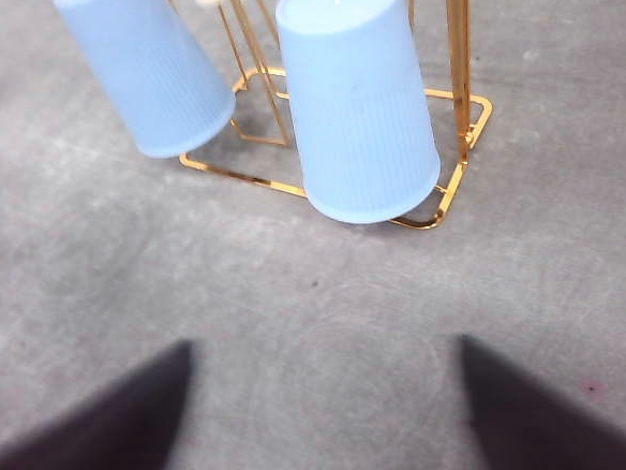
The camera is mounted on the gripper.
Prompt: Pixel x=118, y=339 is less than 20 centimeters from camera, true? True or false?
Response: false

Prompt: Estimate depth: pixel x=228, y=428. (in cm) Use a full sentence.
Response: Seen from the camera, pixel x=228, y=428 lies at a depth of 8.1 centimeters.

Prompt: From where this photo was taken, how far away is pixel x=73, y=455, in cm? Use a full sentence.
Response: From the viewpoint of this photo, pixel x=73, y=455 is 9.1 centimeters away.

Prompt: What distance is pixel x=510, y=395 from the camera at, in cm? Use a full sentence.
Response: The camera is separated from pixel x=510, y=395 by 10.7 centimeters.

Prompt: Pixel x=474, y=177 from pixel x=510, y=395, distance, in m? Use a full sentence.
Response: Measured in 3D, the distance from pixel x=474, y=177 to pixel x=510, y=395 is 0.241 meters.

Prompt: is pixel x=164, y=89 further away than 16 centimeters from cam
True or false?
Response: true

